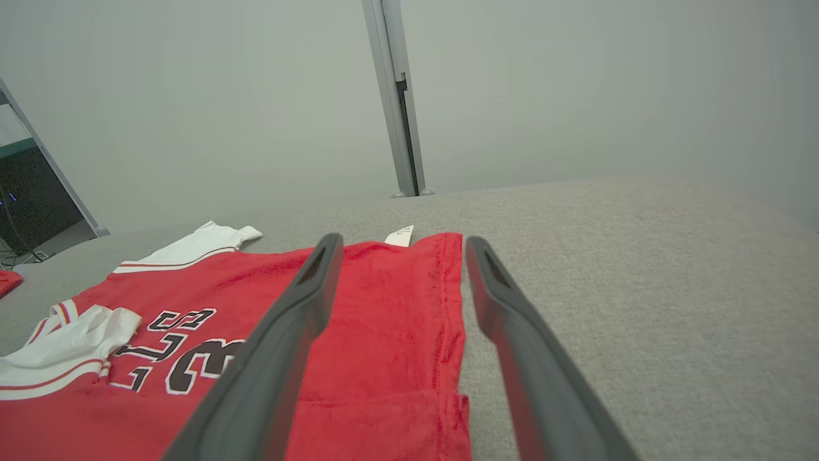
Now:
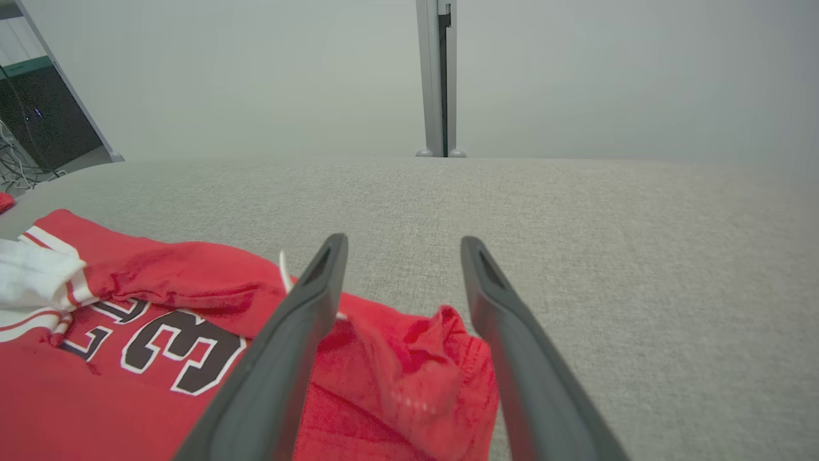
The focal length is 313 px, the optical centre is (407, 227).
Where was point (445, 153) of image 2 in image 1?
[417, 193]
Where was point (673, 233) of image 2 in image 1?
[592, 231]
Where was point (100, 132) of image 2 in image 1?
[83, 207]
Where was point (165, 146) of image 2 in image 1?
[152, 215]
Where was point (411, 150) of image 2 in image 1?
[386, 194]
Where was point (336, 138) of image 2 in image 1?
[317, 191]
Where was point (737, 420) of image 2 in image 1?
[639, 347]
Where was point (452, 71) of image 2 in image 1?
[413, 125]
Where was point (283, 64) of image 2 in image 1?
[265, 133]
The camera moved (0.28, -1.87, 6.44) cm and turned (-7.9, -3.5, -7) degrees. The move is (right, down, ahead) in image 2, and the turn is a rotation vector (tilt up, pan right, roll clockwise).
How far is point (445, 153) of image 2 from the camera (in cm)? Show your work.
In image 1: (417, 193)
Lens distortion: small
Corrected for the turn = (417, 193) rotated by (7.9, 3.5, 7) degrees = (444, 151)
Shift in y = 151 − 153 = -2 px, too small to triangulate
Estimated depth ≈ 68.3 cm
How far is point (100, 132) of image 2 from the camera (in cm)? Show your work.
In image 1: (83, 207)
Lens distortion: too large to triangulate
Estimated depth ≈ 89.0 cm
